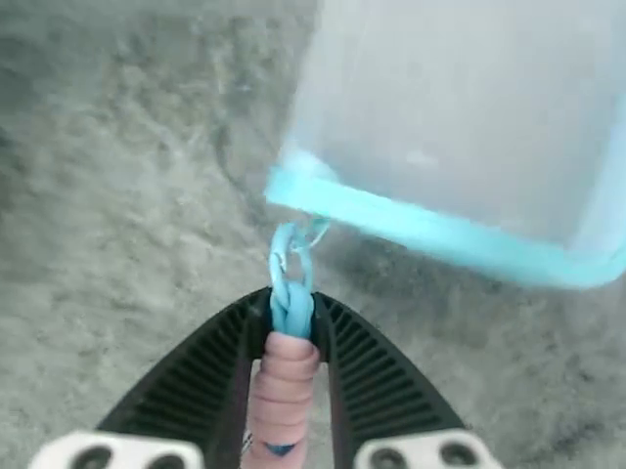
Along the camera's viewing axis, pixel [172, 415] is 8 cm out.
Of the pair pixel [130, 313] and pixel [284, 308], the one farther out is pixel [130, 313].
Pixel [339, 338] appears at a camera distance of 11 cm.
